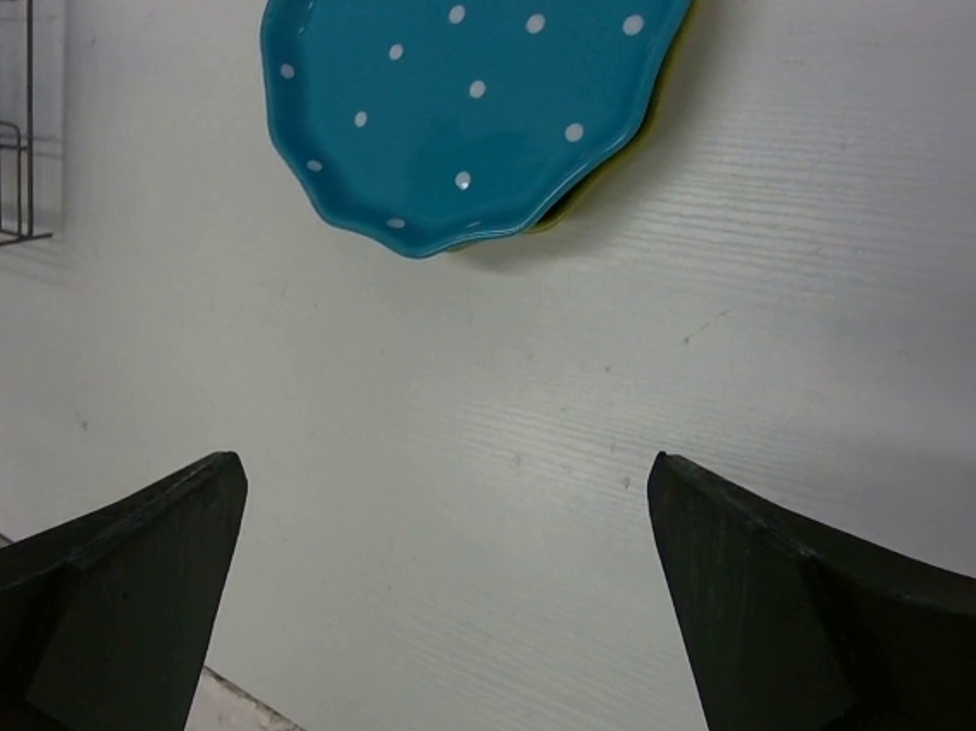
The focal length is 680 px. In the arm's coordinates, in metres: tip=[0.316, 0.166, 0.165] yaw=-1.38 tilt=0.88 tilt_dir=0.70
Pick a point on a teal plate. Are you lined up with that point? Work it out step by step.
Teal plate: pixel (444, 95)
Going straight down, the gripper lands at: (646, 381)
Offset right in the image ≈ -0.078 m
Offset up in the image ≈ 0.122 m
Image right, in the arm's axes = (cos(yaw), sin(yaw)) = (cos(-1.38), sin(-1.38)) = (0.190, -0.982)
Image up, in the arm's axes = (-sin(yaw), cos(yaw)) = (0.982, 0.190)
Move = offset right × image right + offset up × image up = -0.078 × (0.190, -0.982) + 0.122 × (0.982, 0.190) = (0.105, 0.100) m
Target = tip + move = (0.316, 0.166) + (0.105, 0.100) = (0.421, 0.266) m
Distance to move = √(0.105² + 0.100²) = 0.145 m
Lined up (within 0.02 m)? 0.145 ≥ 0.02, so no
